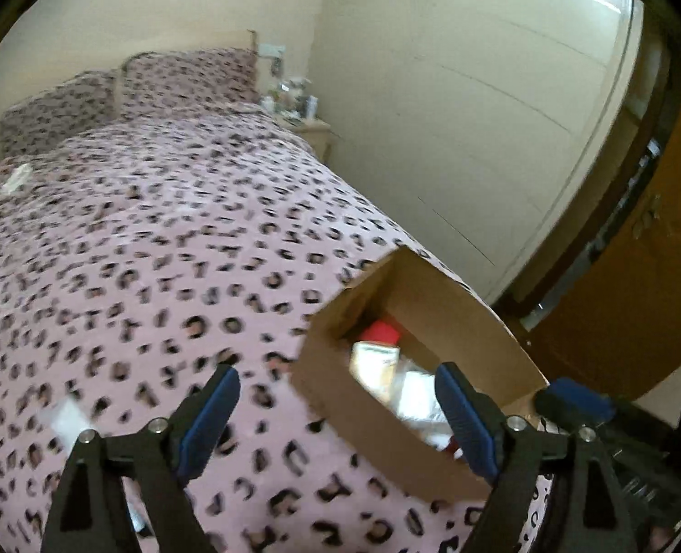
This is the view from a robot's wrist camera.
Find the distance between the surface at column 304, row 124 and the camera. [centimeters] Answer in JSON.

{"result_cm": 143.5}

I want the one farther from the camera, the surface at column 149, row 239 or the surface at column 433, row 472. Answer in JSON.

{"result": "surface at column 149, row 239"}

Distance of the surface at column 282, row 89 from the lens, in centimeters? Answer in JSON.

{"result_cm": 144.7}

